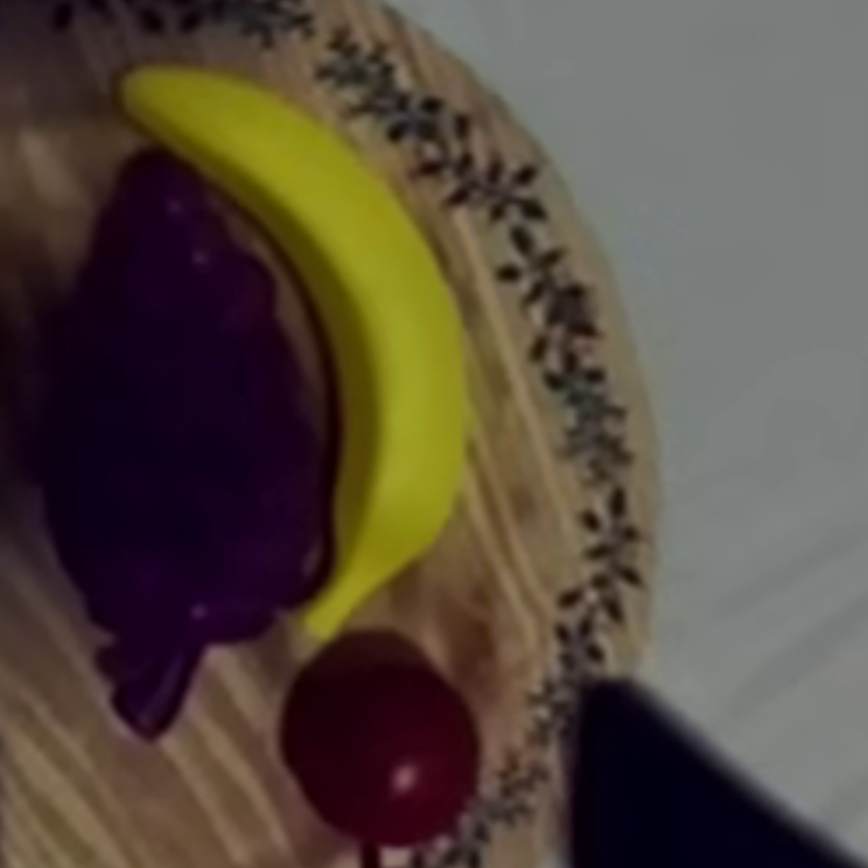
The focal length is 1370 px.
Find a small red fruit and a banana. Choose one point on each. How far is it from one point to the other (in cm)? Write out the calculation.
Small red fruit: pixel (379, 743), depth ~ 32.5 cm
Banana: pixel (362, 320), depth ~ 32.0 cm
Offset in the image plane ~ 10.2 cm
Depth offset = 32.5 - 32.0 = 0.5 cm
Straight-line distance = sqrt(offset in the image plane**2 + depth offset**2) = sqrt(10.2**2 + 0.5**2) = 10.2 cm
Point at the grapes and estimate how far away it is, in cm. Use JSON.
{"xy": [180, 425], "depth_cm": 29.2}
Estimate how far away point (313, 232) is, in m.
0.32
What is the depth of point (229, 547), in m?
0.29
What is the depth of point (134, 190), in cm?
31.5
